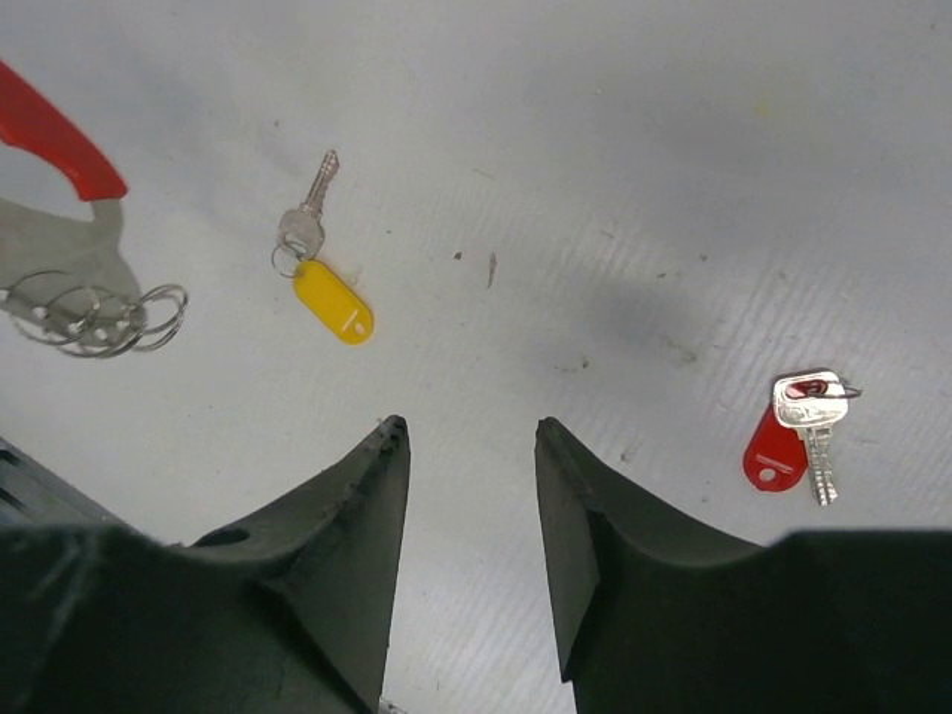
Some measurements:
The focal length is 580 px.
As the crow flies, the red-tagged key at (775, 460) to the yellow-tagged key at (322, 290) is 0.209 m.
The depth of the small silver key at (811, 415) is 0.219 m.
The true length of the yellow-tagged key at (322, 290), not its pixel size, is 0.048 m.
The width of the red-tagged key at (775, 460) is 0.023 m.
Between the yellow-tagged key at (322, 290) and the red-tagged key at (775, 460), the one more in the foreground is the red-tagged key.
